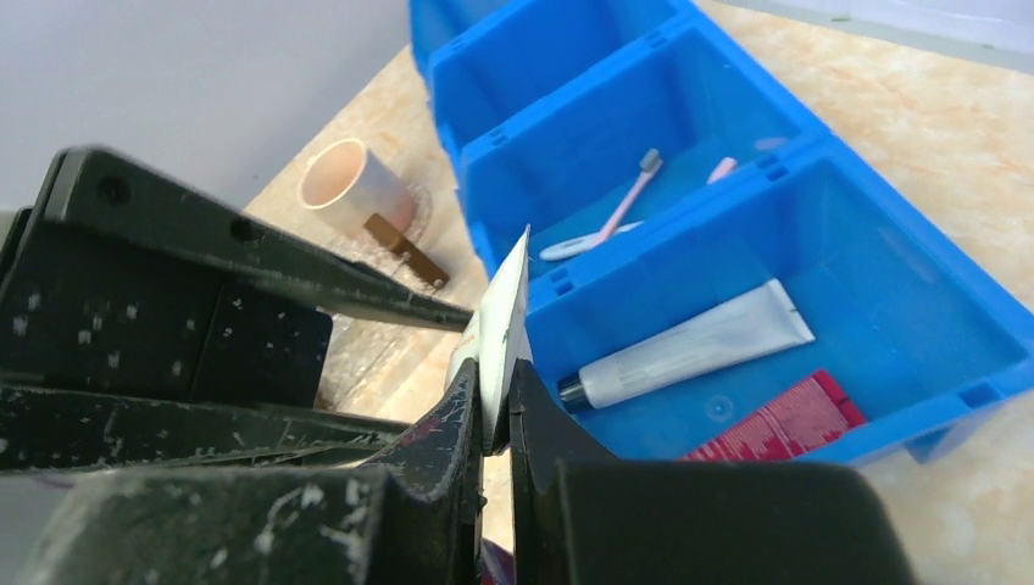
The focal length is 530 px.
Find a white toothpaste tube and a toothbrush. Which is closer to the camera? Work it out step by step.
White toothpaste tube: at (751, 328), depth: about 35.3 cm
Toothbrush: at (651, 161), depth: about 44.0 cm
Compare the depths: 35.3 < 44.0
Answer: white toothpaste tube
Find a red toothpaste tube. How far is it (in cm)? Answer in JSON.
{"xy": [802, 421], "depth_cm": 30.9}
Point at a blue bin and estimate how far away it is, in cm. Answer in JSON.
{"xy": [924, 332], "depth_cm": 27.8}
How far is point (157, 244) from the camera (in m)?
0.143
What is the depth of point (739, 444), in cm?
31.3
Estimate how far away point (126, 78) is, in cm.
65.3
